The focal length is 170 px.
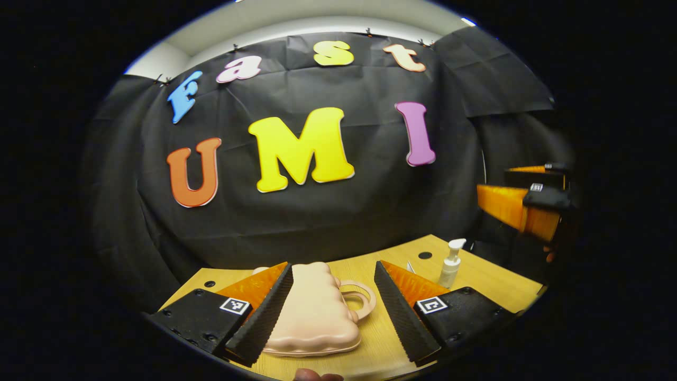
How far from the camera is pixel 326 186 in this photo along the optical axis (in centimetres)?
57.9

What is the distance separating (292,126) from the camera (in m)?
0.540

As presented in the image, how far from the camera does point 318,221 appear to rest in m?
0.588

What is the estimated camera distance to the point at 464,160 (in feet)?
2.131

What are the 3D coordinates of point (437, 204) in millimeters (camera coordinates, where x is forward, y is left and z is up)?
(682, -466, -65)

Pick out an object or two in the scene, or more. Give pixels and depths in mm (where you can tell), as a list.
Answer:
- wooden table [486, 280]
- white pump bottle [451, 263]: 277 mm
- small pale pink suitcase [316, 312]

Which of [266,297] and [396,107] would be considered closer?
[266,297]

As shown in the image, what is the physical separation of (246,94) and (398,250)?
932 millimetres

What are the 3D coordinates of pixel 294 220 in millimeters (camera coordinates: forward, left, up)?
(576, 155, -116)

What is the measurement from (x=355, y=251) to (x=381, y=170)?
14.68 inches

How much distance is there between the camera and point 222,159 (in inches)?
20.49

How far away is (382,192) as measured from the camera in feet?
2.013

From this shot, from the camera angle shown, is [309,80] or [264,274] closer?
[264,274]

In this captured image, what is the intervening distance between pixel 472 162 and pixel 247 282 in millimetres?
963

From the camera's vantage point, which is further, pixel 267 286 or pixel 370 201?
pixel 370 201

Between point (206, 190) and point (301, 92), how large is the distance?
574 millimetres

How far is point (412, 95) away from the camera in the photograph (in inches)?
22.98

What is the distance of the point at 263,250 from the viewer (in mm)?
574
